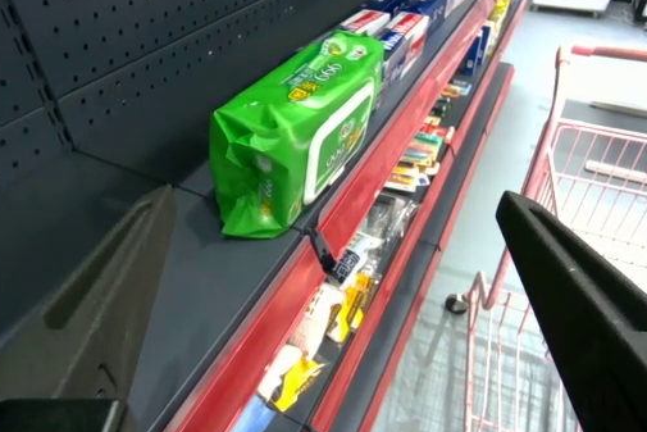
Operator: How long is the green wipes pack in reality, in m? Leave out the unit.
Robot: 0.210
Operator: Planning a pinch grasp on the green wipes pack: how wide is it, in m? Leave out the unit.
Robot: 0.105
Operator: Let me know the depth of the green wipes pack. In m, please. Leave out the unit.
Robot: 0.299
